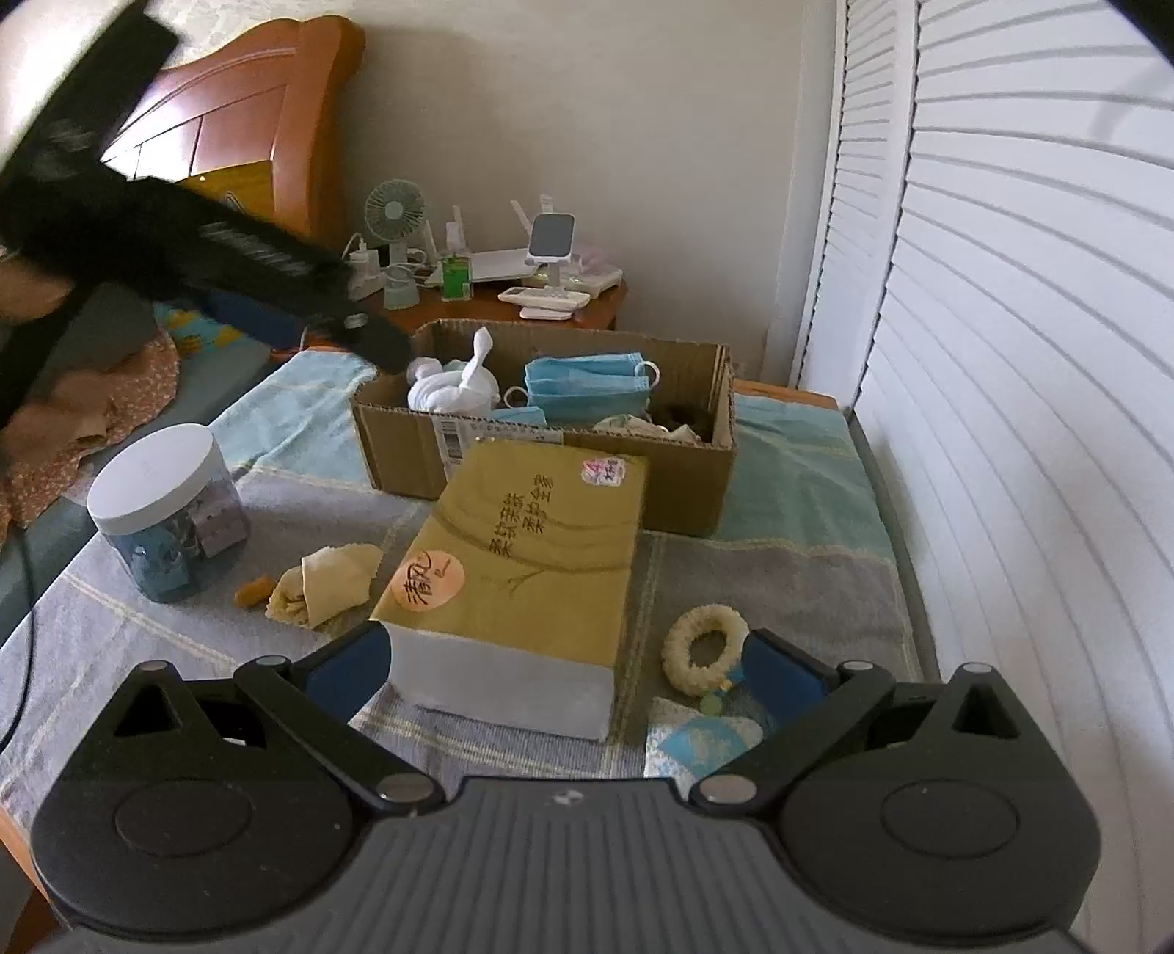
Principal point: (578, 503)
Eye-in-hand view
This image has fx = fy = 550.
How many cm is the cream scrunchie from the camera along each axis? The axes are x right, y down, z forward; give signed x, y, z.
(5.5, 7.7, 22.5)
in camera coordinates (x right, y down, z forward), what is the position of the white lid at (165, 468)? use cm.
(-24.0, -2.1, 26.0)
